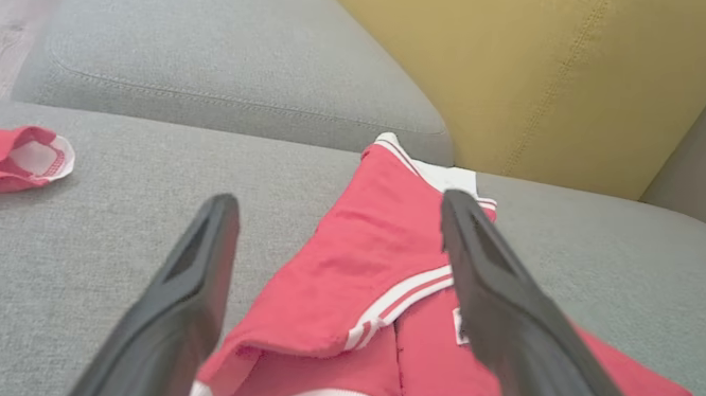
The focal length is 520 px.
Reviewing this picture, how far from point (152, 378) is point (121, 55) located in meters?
0.574

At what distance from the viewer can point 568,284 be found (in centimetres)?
38.9

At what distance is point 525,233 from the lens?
0.439 m

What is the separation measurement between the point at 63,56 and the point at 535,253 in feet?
1.693

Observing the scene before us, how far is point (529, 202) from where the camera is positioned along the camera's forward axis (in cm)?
50.9

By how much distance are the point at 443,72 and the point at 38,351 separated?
757 mm

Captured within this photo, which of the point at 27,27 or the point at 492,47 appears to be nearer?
the point at 492,47

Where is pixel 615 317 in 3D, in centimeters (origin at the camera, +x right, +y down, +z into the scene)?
(18.5, 8.4, 37.5)

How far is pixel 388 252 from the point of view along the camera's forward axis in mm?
324

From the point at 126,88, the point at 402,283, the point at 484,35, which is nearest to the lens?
the point at 402,283

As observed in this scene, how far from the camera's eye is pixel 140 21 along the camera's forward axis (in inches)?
24.52

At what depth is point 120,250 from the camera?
0.896ft

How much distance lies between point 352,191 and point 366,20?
34.61 inches

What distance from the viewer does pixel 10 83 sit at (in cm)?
106.9

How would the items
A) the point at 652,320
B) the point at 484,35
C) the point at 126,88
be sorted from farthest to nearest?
the point at 484,35, the point at 126,88, the point at 652,320

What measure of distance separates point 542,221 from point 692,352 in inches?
5.97

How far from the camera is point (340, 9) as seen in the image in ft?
3.569

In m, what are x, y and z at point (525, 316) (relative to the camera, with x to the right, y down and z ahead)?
(0.025, 0.017, 0.076)

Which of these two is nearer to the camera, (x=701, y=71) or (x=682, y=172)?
(x=701, y=71)

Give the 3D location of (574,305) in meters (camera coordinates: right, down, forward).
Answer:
(0.153, 0.074, 0.367)

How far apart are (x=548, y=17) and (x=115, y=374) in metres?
0.715

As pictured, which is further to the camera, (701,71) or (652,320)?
(701,71)

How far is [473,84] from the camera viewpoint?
2.595 feet
